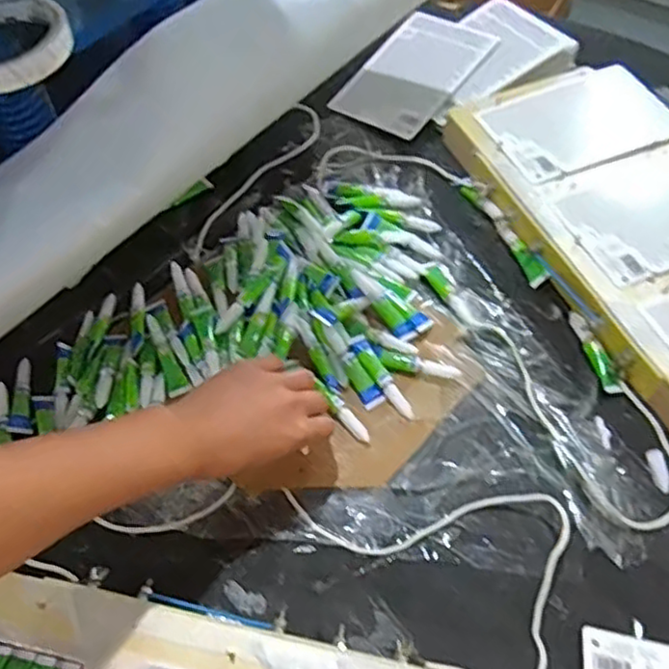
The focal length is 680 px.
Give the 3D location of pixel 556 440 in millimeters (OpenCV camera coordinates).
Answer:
(175, 85, 548)

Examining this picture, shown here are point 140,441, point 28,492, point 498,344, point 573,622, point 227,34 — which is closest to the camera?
point 28,492

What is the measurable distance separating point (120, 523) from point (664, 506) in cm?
40.9

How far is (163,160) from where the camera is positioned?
520 millimetres

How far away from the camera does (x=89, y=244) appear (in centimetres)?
48.7

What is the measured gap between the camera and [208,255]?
65.9cm

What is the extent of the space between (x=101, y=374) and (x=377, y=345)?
0.781 ft

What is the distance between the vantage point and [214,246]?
66.5cm

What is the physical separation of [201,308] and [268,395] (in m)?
0.176

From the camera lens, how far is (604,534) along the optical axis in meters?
0.500

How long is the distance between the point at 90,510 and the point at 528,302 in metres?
0.435

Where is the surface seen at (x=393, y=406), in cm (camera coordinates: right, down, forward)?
(4.7, 6.0, 55.5)

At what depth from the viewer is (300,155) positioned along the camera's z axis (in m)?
0.733

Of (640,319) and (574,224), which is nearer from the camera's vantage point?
(640,319)

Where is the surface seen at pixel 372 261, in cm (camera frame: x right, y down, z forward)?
(3.3, -6.4, 63.3)

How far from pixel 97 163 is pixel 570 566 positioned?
1.464 ft

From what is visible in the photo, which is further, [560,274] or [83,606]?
[560,274]

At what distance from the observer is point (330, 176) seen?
2.369 feet

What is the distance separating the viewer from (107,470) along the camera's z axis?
1.208 feet

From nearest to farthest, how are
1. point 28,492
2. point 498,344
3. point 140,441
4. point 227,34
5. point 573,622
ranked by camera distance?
point 28,492 → point 140,441 → point 573,622 → point 227,34 → point 498,344

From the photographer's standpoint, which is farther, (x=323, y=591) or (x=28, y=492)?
(x=323, y=591)

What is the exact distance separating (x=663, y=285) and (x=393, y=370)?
0.230m

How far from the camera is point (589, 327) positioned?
596 mm
